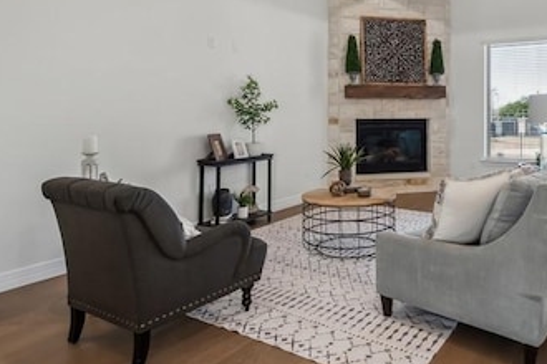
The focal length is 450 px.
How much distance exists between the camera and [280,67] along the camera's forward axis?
18.0ft

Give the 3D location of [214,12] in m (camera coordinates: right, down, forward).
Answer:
(-0.58, -1.79, 4.68)

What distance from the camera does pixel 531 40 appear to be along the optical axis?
5343 millimetres

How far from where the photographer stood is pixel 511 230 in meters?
2.01

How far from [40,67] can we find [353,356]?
118 inches

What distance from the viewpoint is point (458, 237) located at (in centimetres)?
233

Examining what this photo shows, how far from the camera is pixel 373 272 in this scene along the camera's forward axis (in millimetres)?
3415

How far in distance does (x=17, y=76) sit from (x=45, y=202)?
0.93 meters

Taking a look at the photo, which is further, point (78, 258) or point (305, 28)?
point (305, 28)

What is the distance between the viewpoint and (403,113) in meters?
6.12

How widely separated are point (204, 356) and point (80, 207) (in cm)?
97

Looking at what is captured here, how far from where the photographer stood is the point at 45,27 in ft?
11.8

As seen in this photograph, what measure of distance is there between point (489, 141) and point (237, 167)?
3.62 m

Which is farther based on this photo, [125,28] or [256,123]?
[256,123]

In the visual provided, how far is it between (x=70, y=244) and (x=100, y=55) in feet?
6.14

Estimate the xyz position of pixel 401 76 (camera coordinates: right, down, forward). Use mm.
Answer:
(1853, -1511, 6049)

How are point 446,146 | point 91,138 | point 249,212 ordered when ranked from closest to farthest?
1. point 91,138
2. point 249,212
3. point 446,146

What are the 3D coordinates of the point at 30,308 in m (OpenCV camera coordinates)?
(-1.45, 0.75, 3.30)

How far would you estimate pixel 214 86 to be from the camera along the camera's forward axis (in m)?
4.81

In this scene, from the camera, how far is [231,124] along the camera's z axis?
504 cm

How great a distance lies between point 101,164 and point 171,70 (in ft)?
3.47

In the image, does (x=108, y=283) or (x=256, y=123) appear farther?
(x=256, y=123)

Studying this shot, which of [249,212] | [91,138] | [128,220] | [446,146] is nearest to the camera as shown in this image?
[128,220]
